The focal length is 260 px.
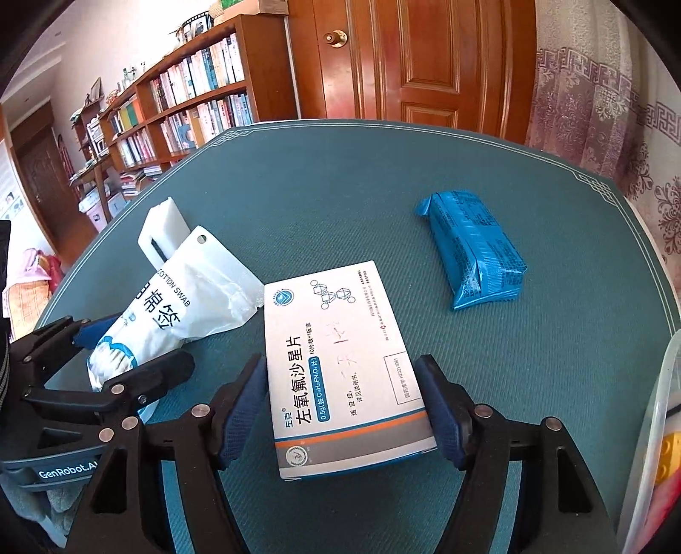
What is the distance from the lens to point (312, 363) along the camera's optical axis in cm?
11.1

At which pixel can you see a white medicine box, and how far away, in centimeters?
(341, 362), 11.0 centimeters

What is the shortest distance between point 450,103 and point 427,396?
89.7 centimetres

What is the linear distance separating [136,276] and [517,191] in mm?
393

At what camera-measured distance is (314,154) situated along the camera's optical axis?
0.966 feet

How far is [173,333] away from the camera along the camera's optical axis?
12.1 cm

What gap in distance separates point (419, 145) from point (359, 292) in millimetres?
256

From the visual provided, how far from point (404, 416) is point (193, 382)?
0.118m

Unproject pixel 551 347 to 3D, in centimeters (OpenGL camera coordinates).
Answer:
(12.4, -3.5, -11.5)

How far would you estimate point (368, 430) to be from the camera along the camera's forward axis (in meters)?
0.090

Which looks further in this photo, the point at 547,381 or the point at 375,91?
the point at 375,91

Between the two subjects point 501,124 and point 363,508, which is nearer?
point 363,508

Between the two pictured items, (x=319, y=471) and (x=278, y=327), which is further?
(x=278, y=327)

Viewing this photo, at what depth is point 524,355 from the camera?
0.117 metres

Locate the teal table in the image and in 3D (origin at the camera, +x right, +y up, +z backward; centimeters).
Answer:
(341, 179), at (-0.1, 10.8, -24.4)

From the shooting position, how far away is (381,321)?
4.77 inches

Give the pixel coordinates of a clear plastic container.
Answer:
[656, 448]

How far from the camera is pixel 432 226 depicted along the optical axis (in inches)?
6.86

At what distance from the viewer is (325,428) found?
0.092m

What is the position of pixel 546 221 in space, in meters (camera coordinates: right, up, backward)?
(0.188, 0.061, -0.181)

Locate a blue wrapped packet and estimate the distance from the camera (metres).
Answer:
(473, 252), 0.135 metres
